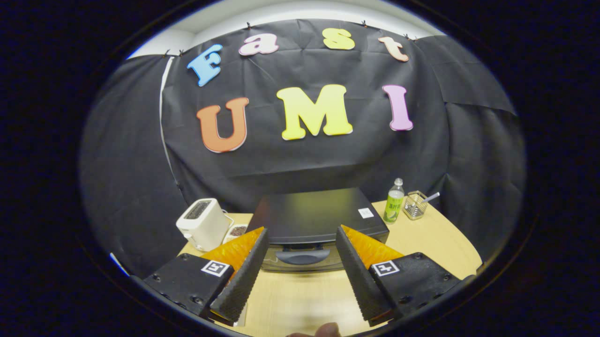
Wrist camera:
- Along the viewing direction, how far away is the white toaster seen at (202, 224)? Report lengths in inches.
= 15
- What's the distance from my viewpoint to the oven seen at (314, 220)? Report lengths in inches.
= 13
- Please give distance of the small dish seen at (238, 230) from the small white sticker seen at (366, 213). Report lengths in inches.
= 20
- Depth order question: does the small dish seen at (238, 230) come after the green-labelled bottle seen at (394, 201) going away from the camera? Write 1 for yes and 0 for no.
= 1
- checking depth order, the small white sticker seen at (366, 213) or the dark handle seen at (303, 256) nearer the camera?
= dark handle
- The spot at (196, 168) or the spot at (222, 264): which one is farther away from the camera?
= spot at (196, 168)
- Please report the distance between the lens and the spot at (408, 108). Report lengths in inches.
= 25
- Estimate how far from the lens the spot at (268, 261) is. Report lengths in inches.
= 12
